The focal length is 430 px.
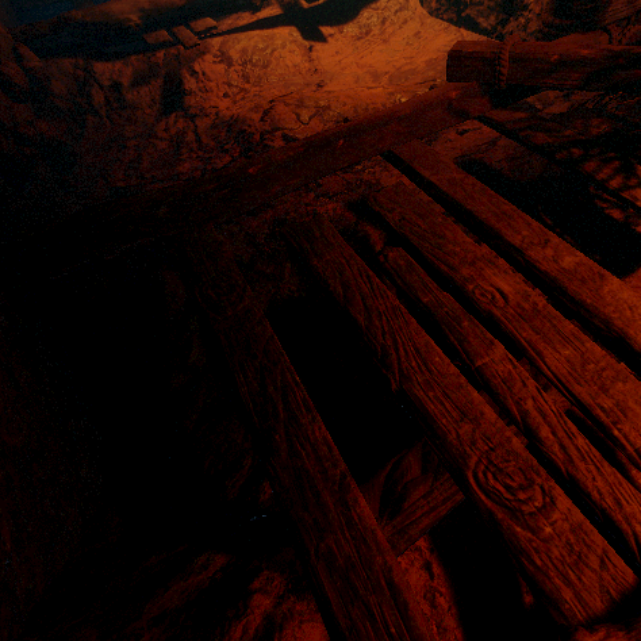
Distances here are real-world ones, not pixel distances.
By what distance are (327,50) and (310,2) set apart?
48 cm

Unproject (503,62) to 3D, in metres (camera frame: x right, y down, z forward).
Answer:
(1.02, -1.41, 2.46)

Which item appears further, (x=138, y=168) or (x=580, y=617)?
(x=138, y=168)

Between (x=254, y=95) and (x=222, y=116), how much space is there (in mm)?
428

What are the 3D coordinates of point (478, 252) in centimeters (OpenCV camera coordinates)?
(72, -30, 196)

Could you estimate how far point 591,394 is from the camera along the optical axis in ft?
4.62

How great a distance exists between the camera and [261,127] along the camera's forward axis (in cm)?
384

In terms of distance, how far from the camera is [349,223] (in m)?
2.78

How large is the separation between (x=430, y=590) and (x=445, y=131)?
133 inches

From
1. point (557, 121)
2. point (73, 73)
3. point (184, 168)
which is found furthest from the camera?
point (73, 73)

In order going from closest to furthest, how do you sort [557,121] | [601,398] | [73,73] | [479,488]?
[479,488], [601,398], [557,121], [73,73]

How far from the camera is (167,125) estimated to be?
4643 mm

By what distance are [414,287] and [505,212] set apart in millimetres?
643

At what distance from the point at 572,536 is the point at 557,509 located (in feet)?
0.26

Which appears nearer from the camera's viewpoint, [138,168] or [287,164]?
[287,164]

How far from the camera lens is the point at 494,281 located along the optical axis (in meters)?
1.82

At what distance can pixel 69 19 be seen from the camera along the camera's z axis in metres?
4.57

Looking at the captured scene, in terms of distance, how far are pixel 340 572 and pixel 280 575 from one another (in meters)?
0.21

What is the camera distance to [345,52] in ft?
17.5

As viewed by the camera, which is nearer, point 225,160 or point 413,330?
point 413,330

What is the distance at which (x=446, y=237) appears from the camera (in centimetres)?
206

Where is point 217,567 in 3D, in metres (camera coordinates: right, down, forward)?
(-0.33, 0.80, 1.35)

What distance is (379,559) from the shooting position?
1.16 meters
